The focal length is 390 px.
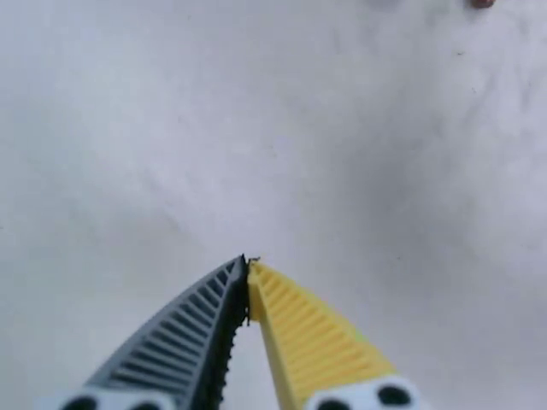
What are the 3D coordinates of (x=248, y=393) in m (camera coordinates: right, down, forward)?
(-0.014, 0.095, 0.197)

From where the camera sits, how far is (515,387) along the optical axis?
0.585 feet

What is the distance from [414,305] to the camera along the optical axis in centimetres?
18.2

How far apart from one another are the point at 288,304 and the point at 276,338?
0.043ft

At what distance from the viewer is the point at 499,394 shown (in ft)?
0.589

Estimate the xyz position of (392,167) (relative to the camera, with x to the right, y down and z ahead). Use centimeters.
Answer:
(5.4, -1.8, 17.8)

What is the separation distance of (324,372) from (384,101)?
0.431 ft

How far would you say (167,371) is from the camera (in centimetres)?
8.2

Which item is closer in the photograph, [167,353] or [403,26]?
[167,353]

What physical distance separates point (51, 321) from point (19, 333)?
0.073 feet

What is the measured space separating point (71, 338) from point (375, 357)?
18.5cm

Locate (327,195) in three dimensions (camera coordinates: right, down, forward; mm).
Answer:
(25, -6, 183)

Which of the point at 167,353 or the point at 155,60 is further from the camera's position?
the point at 155,60

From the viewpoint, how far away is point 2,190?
20.8 centimetres

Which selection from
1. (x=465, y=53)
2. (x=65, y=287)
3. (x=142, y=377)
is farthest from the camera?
(x=65, y=287)

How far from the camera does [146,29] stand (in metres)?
0.189

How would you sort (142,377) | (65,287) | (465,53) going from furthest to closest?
(65,287), (465,53), (142,377)

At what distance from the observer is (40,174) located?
8.01 inches

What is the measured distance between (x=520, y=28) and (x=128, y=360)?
194 millimetres

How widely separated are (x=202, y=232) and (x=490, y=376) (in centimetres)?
15.2

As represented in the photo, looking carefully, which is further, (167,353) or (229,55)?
(229,55)

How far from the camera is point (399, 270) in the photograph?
18.2 centimetres

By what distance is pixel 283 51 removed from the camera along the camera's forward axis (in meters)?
0.181
